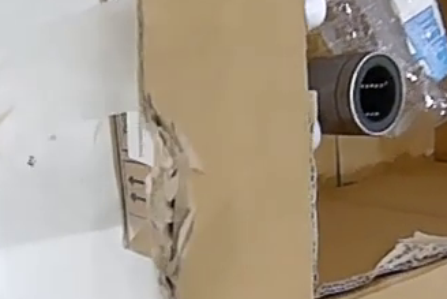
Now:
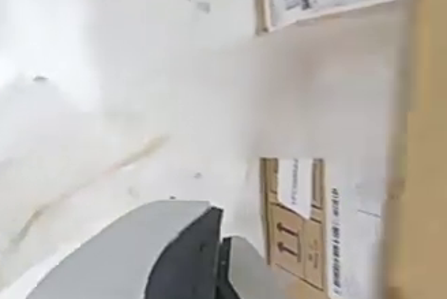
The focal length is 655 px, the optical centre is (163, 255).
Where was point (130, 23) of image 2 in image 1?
out of view
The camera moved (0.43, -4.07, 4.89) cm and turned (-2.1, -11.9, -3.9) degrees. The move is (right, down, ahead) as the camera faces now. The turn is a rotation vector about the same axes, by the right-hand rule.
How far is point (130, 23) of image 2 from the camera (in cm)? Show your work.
Same point in image 1: out of view, so can't triangulate
Estimated depth ≈ 28.8 cm
